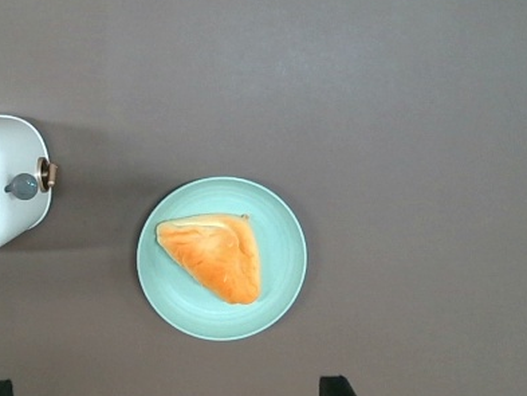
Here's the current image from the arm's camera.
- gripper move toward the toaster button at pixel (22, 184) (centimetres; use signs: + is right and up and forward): (-15.6, 2.3, 31.6)
